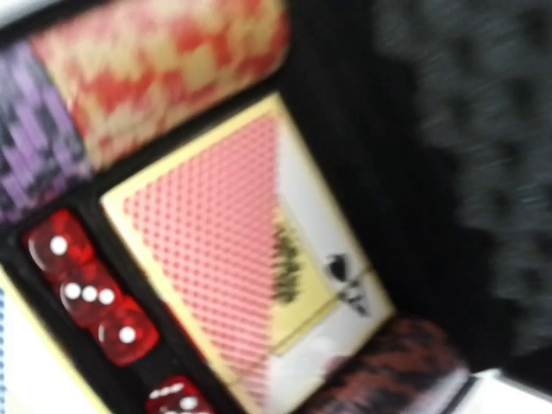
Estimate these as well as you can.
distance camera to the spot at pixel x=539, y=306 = 14.3 centimetres
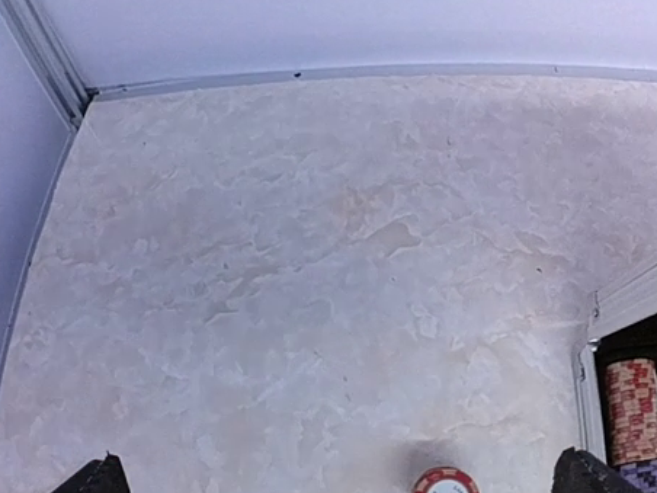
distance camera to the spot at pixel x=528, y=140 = 44.4 centimetres
